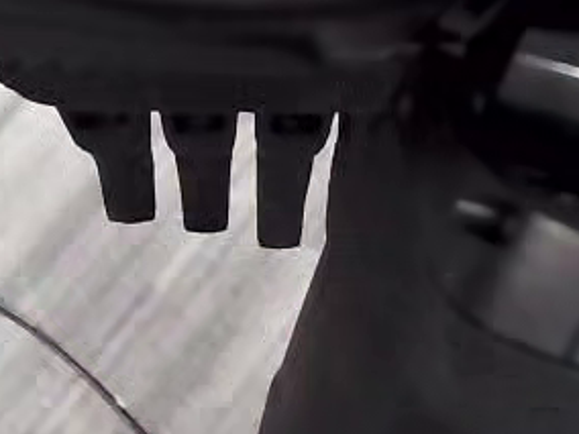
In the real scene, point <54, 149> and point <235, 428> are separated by 0.35 m, point to point.
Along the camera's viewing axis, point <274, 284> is 0.64 m out.
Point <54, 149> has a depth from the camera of 0.66 m.
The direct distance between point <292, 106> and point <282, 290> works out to 0.58 m.
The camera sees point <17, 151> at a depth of 0.66 m.
